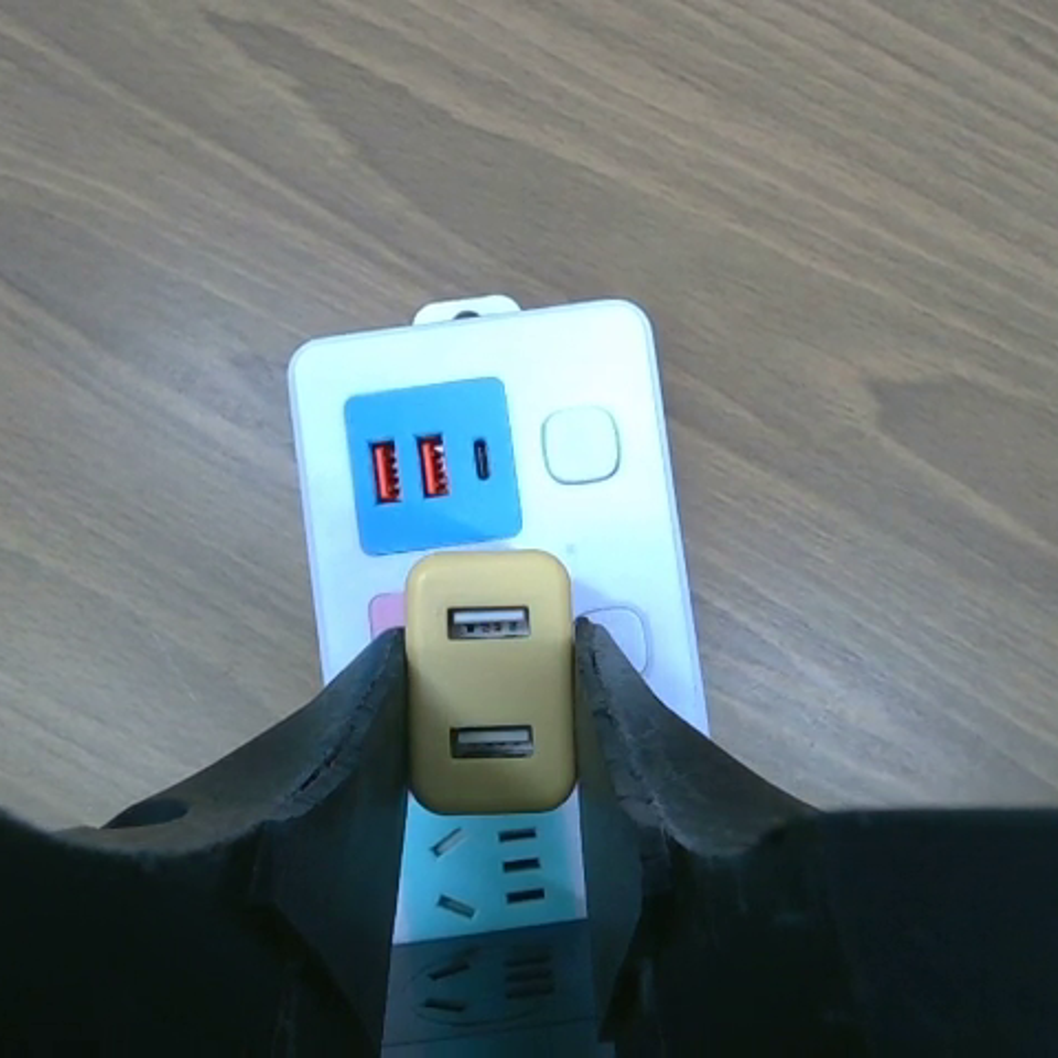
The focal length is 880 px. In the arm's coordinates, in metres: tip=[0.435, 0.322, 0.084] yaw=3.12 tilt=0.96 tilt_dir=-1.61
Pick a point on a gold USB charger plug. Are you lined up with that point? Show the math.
Gold USB charger plug: pixel (486, 611)
Spot straight below the gripper: (496, 647)
Gap right in the picture ≈ -0.001 m
Gap up in the picture ≈ 0.006 m
Picture right, in the arm's axes = (cos(yaw), sin(yaw)) = (cos(3.12), sin(3.12)) = (-1.000, 0.022)
Picture up, in the arm's axes = (-sin(yaw), cos(yaw)) = (-0.022, -1.000)
Move = gap right × picture right + gap up × picture up = -0.001 × (-1.000, 0.022) + 0.006 × (-0.022, -1.000) = (0.001, -0.006) m
New position = tip + move = (0.435, 0.322) + (0.001, -0.006) = (0.436, 0.316) m
Length of the move = √(0.001² + (-0.006)²) = 0.006 m
Lined up (within 0.02 m)? 0.006 < 0.02, so yes
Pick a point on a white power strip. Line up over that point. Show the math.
White power strip: pixel (538, 406)
Spot straight below the gripper: (496, 647)
Gap right in the picture ≈ 0.008 m
Gap up in the picture ≈ 0.048 m
Picture right, in the arm's axes = (cos(yaw), sin(yaw)) = (cos(3.12), sin(3.12)) = (-1.000, 0.022)
Picture up, in the arm's axes = (-sin(yaw), cos(yaw)) = (-0.022, -1.000)
Move = gap right × picture right + gap up × picture up = 0.008 × (-1.000, 0.022) + 0.048 × (-0.022, -1.000) = (-0.009, -0.048) m
New position = tip + move = (0.435, 0.322) + (-0.009, -0.048) = (0.426, 0.274) m
Length of the move = √((-0.009)² + (-0.048)²) = 0.049 m
Lined up to begin with (within 0.02 m)? 0.049 ≥ 0.02, so no
